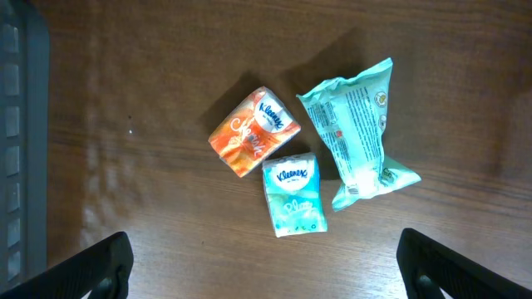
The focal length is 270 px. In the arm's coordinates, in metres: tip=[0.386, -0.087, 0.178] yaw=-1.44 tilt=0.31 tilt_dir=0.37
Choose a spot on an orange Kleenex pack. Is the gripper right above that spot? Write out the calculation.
Orange Kleenex pack: pixel (259, 125)
Spot straight below the gripper: (279, 159)
Gap right in the picture ~ -0.018 m
Gap up in the picture ~ 0.031 m
Picture right, in the arm's axes = (cos(yaw), sin(yaw)) = (cos(-1.44), sin(-1.44)) = (0.130, -0.991)
Picture up, in the arm's axes = (-sin(yaw), cos(yaw)) = (0.991, 0.130)
Move = gap right * picture right + gap up * picture up = -0.018 * (0.130, -0.991) + 0.031 * (0.991, 0.130) = (0.028, 0.022) m
Target = tip + move = (0.386, -0.087) + (0.028, 0.022) = (0.414, -0.065) m
Distance to move = sqrt(0.028**2 + 0.022**2) = 0.036 m
Lined up (within 0.02 m)? 0.036 >= 0.02, so no
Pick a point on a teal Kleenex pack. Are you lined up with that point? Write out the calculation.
Teal Kleenex pack: pixel (291, 173)
Spot straight below the gripper: (279, 159)
Gap right in the picture ~ 0.013 m
Gap up in the picture ~ -0.012 m
Picture right, in the arm's axes = (cos(yaw), sin(yaw)) = (cos(-1.44), sin(-1.44)) = (0.130, -0.991)
Picture up, in the arm's axes = (-sin(yaw), cos(yaw)) = (0.991, 0.130)
Move = gap right * picture right + gap up * picture up = 0.013 * (0.130, -0.991) + (-0.012) * (0.991, 0.130) = (-0.010, -0.014) m
Target = tip + move = (0.386, -0.087) + (-0.010, -0.014) = (0.376, -0.101) m
Distance to move = sqrt((-0.010)**2 + (-0.014)**2) = 0.017 m
Lined up (within 0.02 m)? 0.017 < 0.02, so yes
